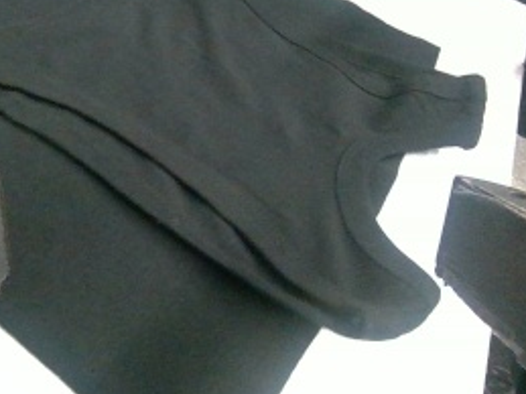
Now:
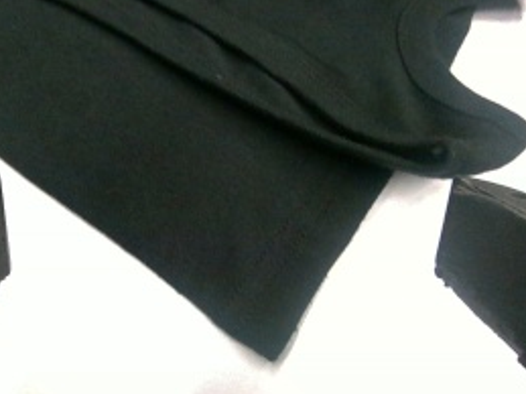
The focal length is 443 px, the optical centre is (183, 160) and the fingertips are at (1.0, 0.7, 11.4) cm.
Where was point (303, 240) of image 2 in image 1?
[241, 388]
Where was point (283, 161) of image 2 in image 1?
[227, 305]
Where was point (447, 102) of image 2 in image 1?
[373, 255]
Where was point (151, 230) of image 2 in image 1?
[97, 368]
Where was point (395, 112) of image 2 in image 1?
[328, 262]
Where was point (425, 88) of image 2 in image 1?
[356, 237]
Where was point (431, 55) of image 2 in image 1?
[363, 204]
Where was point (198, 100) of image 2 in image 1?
[154, 240]
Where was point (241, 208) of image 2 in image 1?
[186, 352]
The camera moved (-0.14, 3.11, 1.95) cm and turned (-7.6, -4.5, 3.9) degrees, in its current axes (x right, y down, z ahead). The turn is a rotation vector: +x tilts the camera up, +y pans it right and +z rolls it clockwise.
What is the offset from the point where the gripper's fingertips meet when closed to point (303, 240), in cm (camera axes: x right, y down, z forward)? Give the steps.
In image 1: (241, 388)
Lens distortion: small
Without the rotation = (241, 388) rotated by (7.6, 4.5, -3.9) degrees = (285, 315)
Parallax in y = 315 − 240 = 75 px
Pixels from centre = 315 − 160 = 155 px
Depth = (focal length × move down − pixels from centre × move ahead) ÷ parallax = (443 × 3.11 − 155 × 1.95) ÷ 75 = (1377.73 − 302.25) ÷ 75 = 1075.48 ÷ 75 = 14.3 cm
Right of the camera = (x − centre x) × depth ÷ focal length = (303 − 183) × 14.3 ÷ 443 = 3.9 cm
Down from the camera = (y − centre y) × depth ÷ focal length = (240 − 160) × 14.3 ÷ 443 = 2.6 cm
From the fingertips = (right, down, depth) − fingertips = (3.9, 2.6, 14.3) − (1.0, 0.7, 11.4) = (2.9, 1.9, 2.9) cm
Would closing now pinch that exact spot? no
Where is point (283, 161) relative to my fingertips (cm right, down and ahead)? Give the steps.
In image 1: (227, 305)
Lens distortion: small
Without the rotation = (227, 305) rotated by (7.6, 4.5, -3.9) degrees = (268, 239)
Parallax in y = 239 − 161 = 78 px
Pixels from centre = 239 − 160 = 79 px
Depth = (focal length × move down − pixels from centre × move ahead) ÷ parallax = (443 × 3.11 − 79 × 1.95) ÷ 78 = (1377.73 − 154.05) ÷ 78 = 1223.68 ÷ 78 = 15.7 cm
Right of the camera = (x − centre x) × depth ÷ focal length = (283 − 183) × 15.7 ÷ 443 = 3.5 cm
Down from the camera = (y − centre y) × depth ÷ focal length = (161 − 160) × 15.7 ÷ 443 = 0.0 cm
From the fingertips = (right, down, depth) − fingertips = (3.5, 0.0, 15.7) − (1.0, 0.7, 11.4) = (2.5, -0.7, 4.3) cm
Would closing now pinch that exact spot? no
